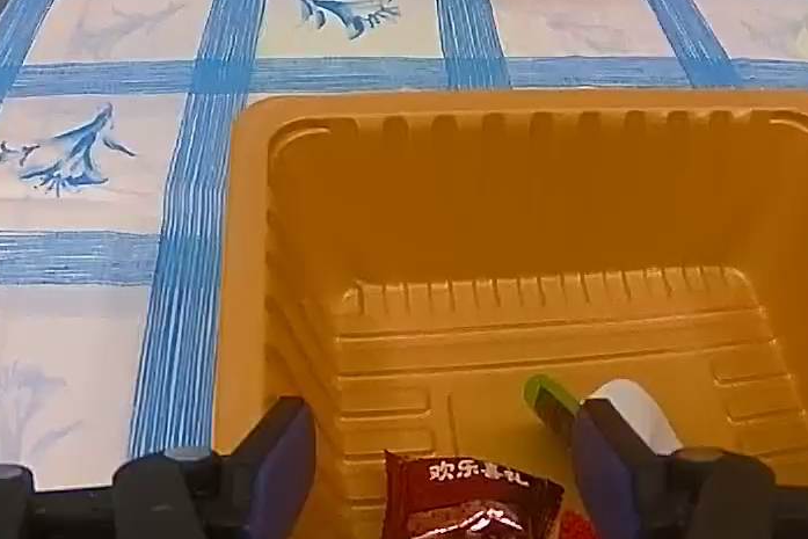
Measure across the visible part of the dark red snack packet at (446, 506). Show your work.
True size ≈ 4.8 cm
Endpoints: (386, 496), (553, 525)
Size in the image = sqrt((553 - 386)^2 + (525 - 496)^2) = 169 px
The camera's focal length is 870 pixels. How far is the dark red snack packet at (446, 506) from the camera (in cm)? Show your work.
Distance = focal length * true size / size in the image = 870 * 4.8 / 169 = 24.7 cm
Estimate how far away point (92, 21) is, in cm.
41.9
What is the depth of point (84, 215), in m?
0.320
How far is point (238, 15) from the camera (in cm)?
42.6
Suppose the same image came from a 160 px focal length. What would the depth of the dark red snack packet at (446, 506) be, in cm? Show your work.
Distance = focal length * true size / size in the image = 160 * 4.8 / 169 = 4.5 cm
